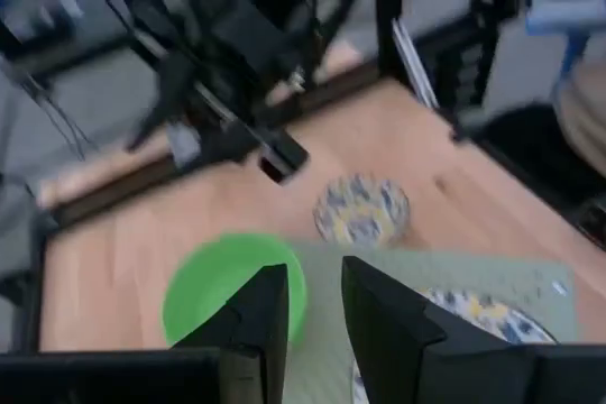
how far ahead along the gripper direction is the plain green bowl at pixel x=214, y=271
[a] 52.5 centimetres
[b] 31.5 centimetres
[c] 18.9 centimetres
c
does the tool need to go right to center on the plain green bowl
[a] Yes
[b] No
b
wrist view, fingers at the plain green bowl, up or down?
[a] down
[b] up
a
